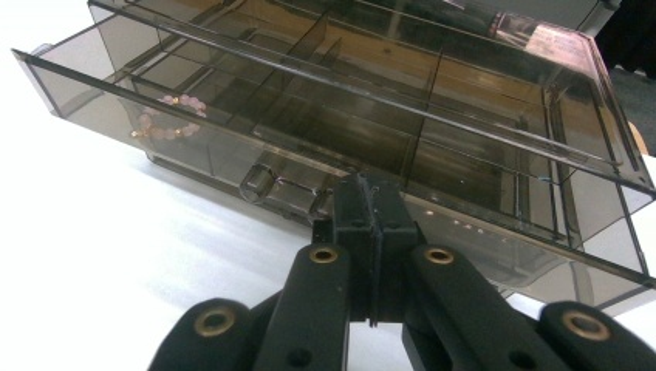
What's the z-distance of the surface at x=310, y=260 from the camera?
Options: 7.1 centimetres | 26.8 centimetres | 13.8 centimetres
7.1 centimetres
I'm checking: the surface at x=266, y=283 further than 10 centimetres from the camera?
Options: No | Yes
Yes
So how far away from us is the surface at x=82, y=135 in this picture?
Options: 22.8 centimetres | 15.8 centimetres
22.8 centimetres
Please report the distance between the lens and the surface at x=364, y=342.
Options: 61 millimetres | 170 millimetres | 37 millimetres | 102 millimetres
170 millimetres
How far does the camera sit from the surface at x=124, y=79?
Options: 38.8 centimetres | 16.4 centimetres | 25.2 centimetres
16.4 centimetres
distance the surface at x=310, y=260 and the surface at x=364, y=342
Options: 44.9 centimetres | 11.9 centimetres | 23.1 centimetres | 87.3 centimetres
11.9 centimetres
